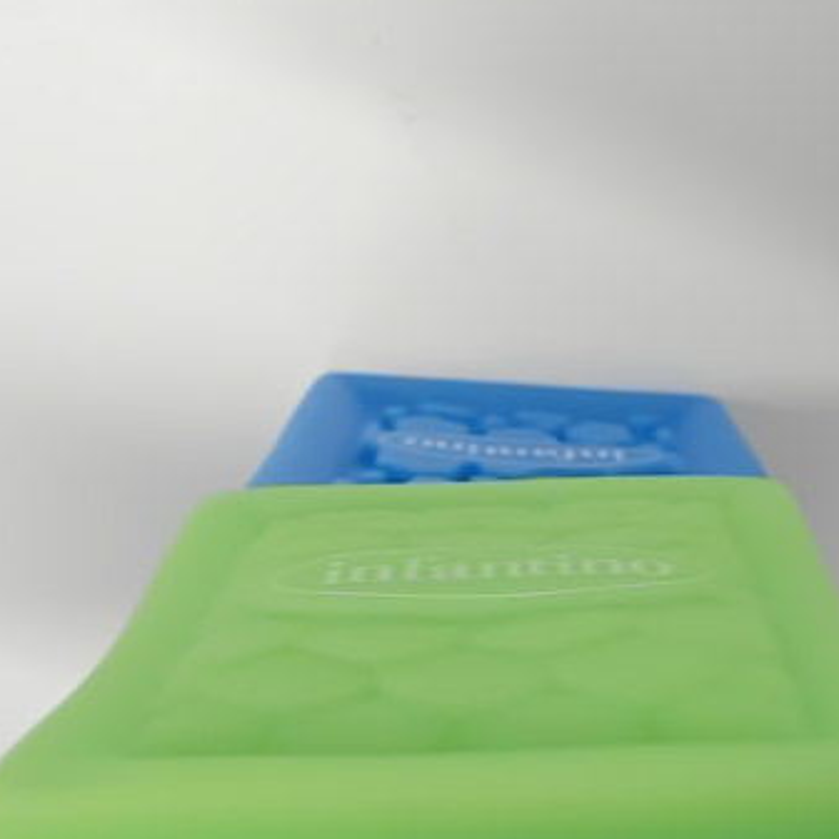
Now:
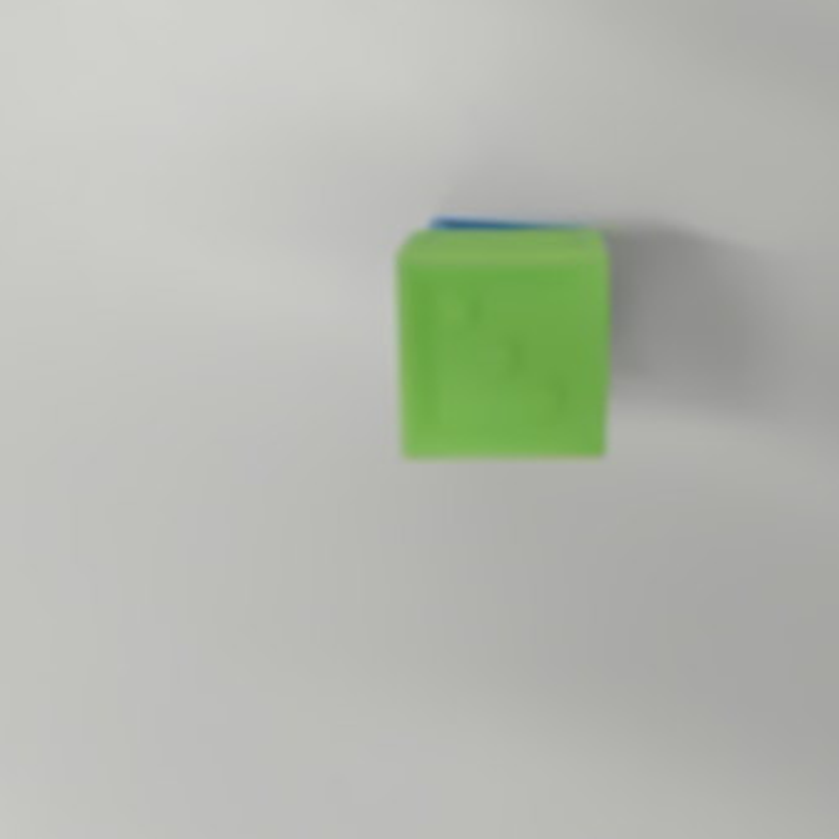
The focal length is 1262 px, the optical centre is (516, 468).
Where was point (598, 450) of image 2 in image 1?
out of view
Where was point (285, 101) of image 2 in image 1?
out of view
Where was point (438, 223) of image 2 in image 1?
[334, 396]
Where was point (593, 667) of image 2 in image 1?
out of view
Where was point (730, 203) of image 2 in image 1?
out of view
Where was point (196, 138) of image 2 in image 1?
out of view
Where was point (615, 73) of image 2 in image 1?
[796, 9]
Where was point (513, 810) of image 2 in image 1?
out of view
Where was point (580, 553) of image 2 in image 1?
out of view
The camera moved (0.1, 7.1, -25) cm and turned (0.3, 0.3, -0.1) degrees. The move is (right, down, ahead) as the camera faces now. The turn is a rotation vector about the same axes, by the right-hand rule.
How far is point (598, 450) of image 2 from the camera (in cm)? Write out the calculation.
In image 1: out of view, so can't triangulate
Estimated depth ≈ 32.9 cm
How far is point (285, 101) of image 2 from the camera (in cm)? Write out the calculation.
In image 1: out of view, so can't triangulate
Estimated depth ≈ 40.5 cm
